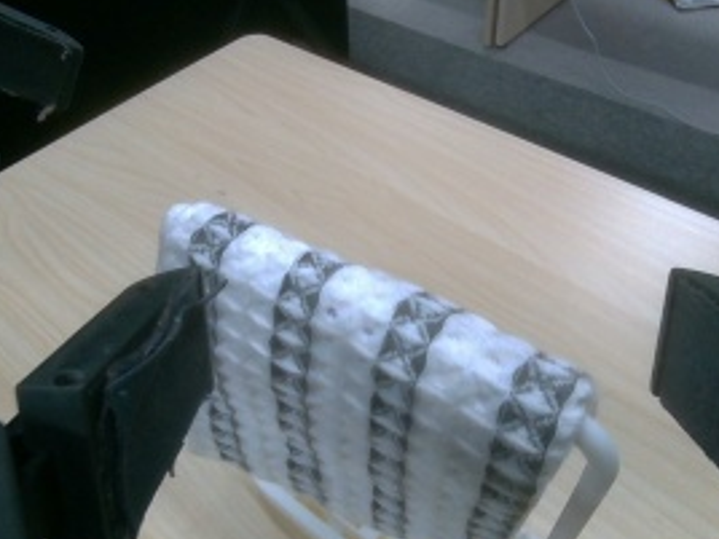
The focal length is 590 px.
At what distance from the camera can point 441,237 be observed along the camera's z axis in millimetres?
436

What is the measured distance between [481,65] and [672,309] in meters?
1.709

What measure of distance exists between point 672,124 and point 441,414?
1.544 m

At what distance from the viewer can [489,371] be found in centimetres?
14.1

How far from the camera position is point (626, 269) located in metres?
0.402

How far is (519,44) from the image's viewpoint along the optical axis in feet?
5.659

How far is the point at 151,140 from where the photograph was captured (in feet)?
1.777

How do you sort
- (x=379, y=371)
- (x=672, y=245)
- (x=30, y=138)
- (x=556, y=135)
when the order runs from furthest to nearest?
(x=556, y=135), (x=30, y=138), (x=672, y=245), (x=379, y=371)

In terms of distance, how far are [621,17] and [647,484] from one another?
1.852 meters

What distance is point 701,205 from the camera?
125.4 centimetres

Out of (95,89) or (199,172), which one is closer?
(199,172)

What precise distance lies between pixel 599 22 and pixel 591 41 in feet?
0.395

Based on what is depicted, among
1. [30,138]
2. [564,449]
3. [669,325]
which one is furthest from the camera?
[30,138]

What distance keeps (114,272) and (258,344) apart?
11.84 inches

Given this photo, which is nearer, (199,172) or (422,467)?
(422,467)

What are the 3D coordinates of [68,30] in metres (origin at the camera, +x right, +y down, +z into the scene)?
(-0.572, -0.470, 1.147)

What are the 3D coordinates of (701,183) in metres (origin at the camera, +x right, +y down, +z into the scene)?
(0.778, -0.195, 1.294)

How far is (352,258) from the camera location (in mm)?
430

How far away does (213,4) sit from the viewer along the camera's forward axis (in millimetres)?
1398

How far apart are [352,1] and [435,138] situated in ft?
5.545

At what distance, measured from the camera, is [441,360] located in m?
0.146

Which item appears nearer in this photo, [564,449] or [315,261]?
[564,449]

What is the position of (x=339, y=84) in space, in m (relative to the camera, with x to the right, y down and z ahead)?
(-0.020, -0.185, 0.578)
